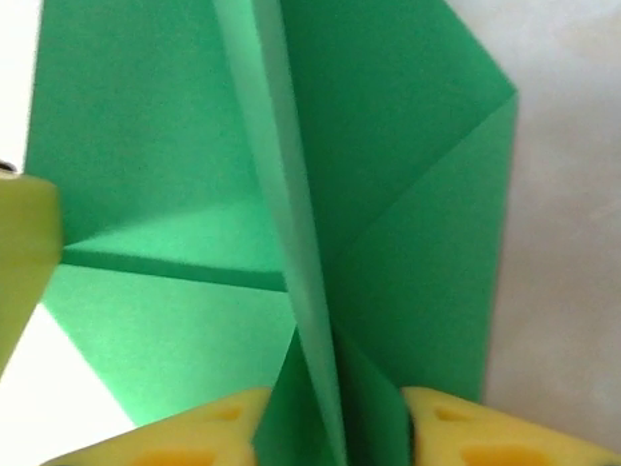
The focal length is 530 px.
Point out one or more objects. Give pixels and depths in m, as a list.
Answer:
- paper (375, 128): 0.089 m

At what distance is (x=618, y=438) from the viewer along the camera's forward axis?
2.99 inches

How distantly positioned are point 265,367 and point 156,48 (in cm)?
6.5

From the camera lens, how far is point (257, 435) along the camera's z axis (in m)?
0.074

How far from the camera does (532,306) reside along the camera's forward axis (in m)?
0.082

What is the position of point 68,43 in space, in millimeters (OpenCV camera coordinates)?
(-47, -37, 102)

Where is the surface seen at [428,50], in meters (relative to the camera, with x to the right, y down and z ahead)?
(0.019, -0.030, 0.085)

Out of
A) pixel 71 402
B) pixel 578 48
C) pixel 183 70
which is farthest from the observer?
pixel 71 402

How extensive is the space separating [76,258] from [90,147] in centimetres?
2.3

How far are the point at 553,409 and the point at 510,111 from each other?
0.047m

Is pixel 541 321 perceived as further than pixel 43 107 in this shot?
No

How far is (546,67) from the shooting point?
76mm

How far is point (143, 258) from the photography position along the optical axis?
0.108 meters

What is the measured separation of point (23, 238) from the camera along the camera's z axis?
0.082m

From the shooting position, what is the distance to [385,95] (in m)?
0.088

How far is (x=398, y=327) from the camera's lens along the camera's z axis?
3.63 inches

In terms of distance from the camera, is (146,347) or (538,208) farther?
(146,347)

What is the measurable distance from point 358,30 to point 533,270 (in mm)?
49
